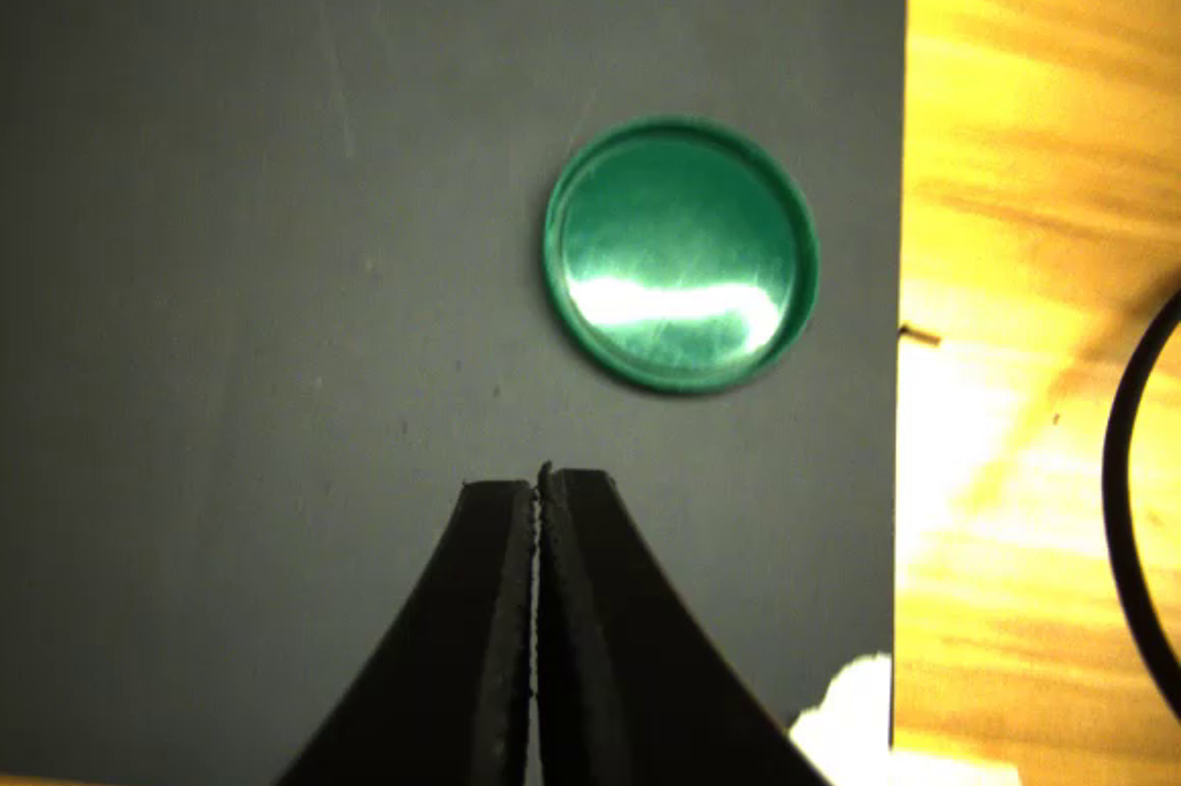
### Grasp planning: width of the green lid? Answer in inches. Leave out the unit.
3.3

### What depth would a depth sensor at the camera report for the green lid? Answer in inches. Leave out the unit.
14.9

